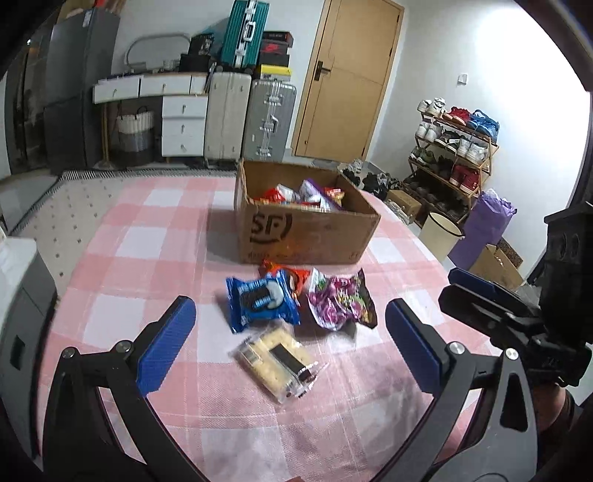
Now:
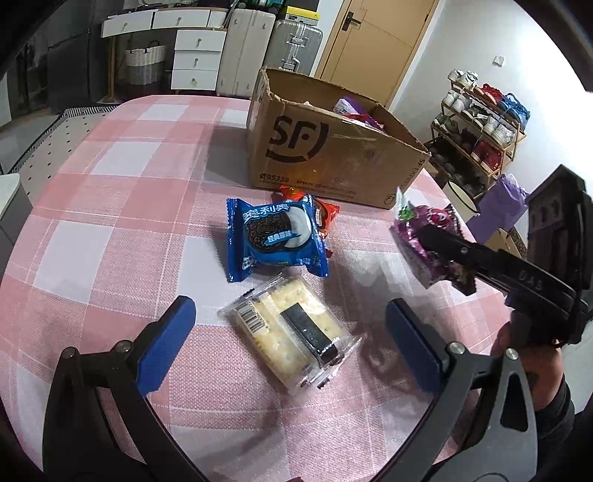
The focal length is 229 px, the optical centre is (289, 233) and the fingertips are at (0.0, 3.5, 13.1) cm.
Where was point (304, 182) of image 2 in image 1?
[282, 255]
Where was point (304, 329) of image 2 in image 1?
[286, 359]
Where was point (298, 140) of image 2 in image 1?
[272, 228]
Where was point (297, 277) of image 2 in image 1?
[279, 326]
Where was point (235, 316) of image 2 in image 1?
[239, 354]
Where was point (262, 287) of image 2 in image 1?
[256, 335]
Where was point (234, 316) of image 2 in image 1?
[239, 355]
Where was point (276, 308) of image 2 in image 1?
[265, 347]
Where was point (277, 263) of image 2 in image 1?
[263, 318]
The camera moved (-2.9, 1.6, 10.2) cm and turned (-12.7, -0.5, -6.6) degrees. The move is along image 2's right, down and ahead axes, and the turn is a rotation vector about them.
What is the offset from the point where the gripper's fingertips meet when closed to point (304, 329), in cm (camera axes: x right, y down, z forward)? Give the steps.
Same point in image 1: (286, 359)
Lens distortion: too large to triangulate
Depth by eye ≈ 17.5 cm
Right of the camera ≈ 1.2 cm
Down from the camera ≈ 7.8 cm
Offset = (right, down, depth) − fingertips = (1.2, 7.8, 17.5) − (0.0, 3.5, 13.1) = (1.2, 4.3, 4.4) cm
Between the fingers? no
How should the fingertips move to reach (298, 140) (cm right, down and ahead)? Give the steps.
Same point in image 1: (272, 228)
Lens distortion: too large to triangulate
Depth by eye ≈ 24.3 cm
Right of the camera ≈ 1.0 cm
Down from the camera ≈ -10.5 cm
Offset = (right, down, depth) − fingertips = (1.0, -10.5, 24.3) − (0.0, 3.5, 13.1) = (1.0, -14.0, 11.2) cm
Between the fingers? no
